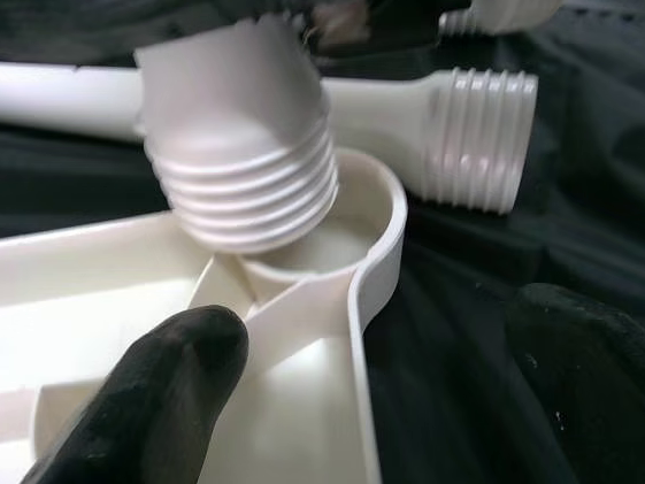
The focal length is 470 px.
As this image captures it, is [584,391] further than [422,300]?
No

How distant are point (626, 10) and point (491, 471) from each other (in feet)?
0.860

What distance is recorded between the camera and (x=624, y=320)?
72mm

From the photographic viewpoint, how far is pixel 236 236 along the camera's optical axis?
4.75 inches

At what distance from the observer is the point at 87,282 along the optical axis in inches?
6.76

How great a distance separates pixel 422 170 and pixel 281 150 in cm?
7.0

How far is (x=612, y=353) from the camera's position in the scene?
0.067 m

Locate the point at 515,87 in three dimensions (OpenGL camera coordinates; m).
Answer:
(0.060, 0.048, -0.143)

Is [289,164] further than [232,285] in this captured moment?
No

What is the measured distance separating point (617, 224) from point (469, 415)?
0.301ft

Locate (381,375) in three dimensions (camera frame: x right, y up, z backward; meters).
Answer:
(0.018, -0.041, -0.142)

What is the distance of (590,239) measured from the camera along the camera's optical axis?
164mm

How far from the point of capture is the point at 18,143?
22.8 cm

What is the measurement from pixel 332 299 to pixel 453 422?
0.162 feet

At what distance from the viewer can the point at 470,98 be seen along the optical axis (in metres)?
0.146

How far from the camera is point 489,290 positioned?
0.514 ft

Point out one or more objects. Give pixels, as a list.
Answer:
- near-corner socket (352, 216)

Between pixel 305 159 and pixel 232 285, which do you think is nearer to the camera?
pixel 305 159
